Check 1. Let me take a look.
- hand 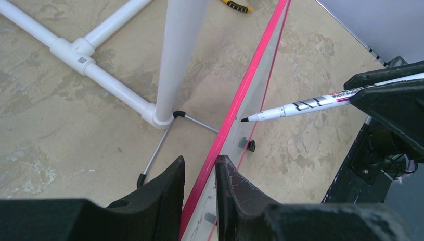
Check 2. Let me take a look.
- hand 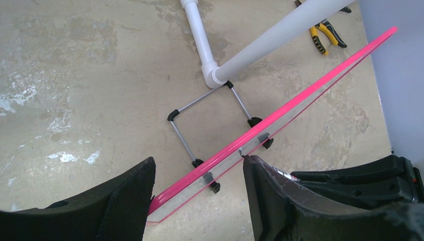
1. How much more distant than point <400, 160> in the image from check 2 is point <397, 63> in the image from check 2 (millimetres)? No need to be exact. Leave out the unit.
417
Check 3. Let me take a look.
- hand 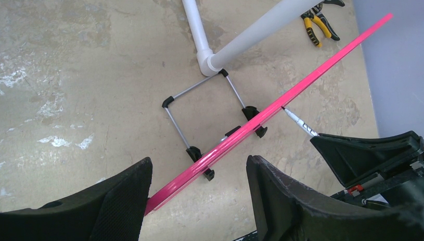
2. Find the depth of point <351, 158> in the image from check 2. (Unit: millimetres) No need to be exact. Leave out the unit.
592
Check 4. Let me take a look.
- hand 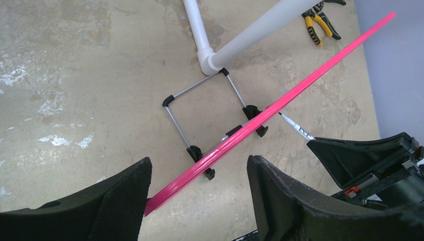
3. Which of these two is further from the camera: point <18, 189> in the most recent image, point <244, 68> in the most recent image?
point <244, 68> in the most recent image
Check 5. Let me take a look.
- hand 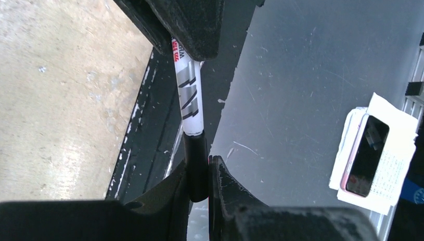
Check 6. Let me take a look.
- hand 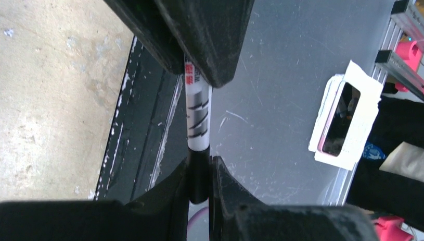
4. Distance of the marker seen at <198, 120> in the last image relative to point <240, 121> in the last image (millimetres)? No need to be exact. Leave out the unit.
249
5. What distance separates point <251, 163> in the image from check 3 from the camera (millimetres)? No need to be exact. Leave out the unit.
145
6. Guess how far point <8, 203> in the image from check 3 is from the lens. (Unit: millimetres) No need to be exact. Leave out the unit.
317
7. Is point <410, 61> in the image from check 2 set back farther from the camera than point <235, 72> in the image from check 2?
Yes
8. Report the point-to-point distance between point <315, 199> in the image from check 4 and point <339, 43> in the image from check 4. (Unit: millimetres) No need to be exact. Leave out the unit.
697
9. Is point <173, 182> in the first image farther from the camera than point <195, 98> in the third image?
No
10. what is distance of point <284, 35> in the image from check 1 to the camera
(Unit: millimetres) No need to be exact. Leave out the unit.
552
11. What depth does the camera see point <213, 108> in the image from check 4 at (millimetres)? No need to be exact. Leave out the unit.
457
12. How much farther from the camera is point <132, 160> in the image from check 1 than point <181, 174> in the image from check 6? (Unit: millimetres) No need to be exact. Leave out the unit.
280
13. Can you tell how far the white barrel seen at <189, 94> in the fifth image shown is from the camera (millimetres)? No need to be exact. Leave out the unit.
95
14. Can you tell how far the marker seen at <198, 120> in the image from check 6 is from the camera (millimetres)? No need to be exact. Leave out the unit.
92
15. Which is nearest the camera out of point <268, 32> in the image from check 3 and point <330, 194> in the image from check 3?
point <268, 32> in the image from check 3
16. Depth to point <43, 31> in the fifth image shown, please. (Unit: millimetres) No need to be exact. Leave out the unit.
231
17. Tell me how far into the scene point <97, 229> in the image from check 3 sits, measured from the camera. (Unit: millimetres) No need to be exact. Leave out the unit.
78
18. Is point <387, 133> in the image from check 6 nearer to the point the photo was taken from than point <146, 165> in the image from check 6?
No
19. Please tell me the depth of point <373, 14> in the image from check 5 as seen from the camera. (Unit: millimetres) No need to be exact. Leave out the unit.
407
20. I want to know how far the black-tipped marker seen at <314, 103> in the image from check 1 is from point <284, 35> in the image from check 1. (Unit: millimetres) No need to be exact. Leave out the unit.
450
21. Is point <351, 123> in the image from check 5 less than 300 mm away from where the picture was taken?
No
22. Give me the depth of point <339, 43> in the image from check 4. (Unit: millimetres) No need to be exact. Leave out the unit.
638
